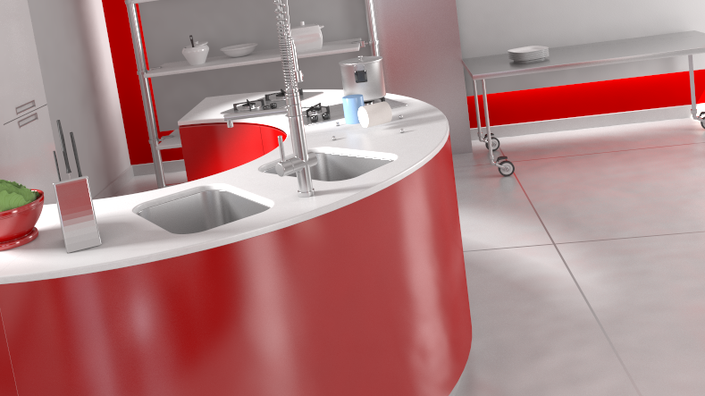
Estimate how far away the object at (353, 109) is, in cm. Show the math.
Opposite edges: (352, 94), (352, 124)
Actual size ≈ 11.5 cm
Apparent size = 124 - 94 = 30 px
Focal length ≈ 790 px
Depth = focal length * actual size / apparent size = 790 * 11.5 / 30 = 302.8 cm
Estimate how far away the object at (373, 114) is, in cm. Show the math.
Opposite edges: (358, 118), (391, 111)
Actual size ≈ 12.8 cm
Apparent size = sqrt((391 - 358)^2 + (118 - 111)^2) = 34 px
Depth = focal length * actual size / apparent size = 790 * 12.8 / 34 = 297.4 cm
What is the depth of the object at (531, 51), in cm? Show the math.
Opposite edges: (507, 52), (549, 52)
Actual size ≈ 26.9 cm
Apparent size = 549 - 507 = 42 px
Depth = focal length * actual size / apparent size = 790 * 26.9 / 42 = 506.0 cm
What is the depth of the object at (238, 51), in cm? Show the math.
Opposite edges: (221, 51), (257, 46)
Actual size ≈ 25.6 cm
Apparent size = sqrt((257 - 221)^2 + (51 - 46)^2) = 36 px
Depth = focal length * actual size / apparent size = 790 * 25.6 / 36 = 561.8 cm
